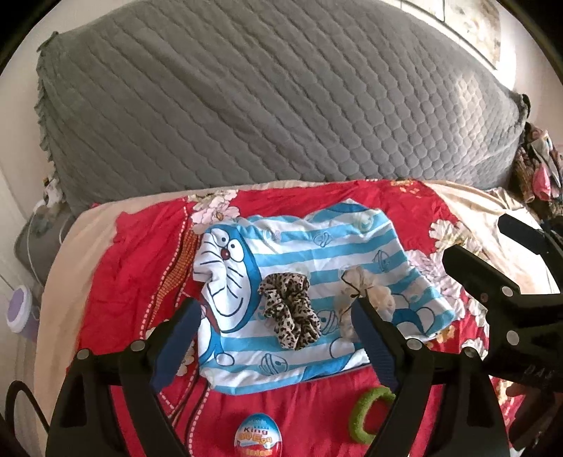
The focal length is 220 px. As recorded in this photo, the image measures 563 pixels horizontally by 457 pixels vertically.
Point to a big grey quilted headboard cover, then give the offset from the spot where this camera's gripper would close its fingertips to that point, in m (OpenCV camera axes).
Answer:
[246,105], offset (-0.069, -0.333, 0.279)

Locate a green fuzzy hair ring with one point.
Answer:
(369,413)

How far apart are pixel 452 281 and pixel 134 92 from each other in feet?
2.502

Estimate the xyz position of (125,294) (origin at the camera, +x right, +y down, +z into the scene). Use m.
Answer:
(-0.244, 0.085, 0.278)

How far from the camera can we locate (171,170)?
46.7cm

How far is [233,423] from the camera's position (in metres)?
0.189

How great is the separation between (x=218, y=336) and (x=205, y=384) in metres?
0.068

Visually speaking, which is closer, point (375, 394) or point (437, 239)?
point (375, 394)

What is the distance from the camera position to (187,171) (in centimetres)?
47.8

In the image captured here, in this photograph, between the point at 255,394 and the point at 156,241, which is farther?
the point at 156,241

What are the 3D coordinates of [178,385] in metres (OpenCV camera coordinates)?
(-0.127, 0.183, 0.210)

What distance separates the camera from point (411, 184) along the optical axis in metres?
0.487

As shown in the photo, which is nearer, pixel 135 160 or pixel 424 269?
pixel 424 269

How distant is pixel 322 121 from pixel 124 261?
52.2cm

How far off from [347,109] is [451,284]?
0.453m

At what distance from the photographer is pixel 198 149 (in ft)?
1.484

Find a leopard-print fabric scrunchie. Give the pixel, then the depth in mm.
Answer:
[290,311], 272 mm

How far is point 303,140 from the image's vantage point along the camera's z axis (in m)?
0.483

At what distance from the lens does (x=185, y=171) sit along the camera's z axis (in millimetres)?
476

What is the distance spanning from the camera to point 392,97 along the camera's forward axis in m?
0.429

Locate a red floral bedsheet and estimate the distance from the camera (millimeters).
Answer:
(141, 253), 336 millimeters

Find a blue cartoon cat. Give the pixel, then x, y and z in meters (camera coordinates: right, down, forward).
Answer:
[234, 287], at (-0.063, 0.068, 0.309)
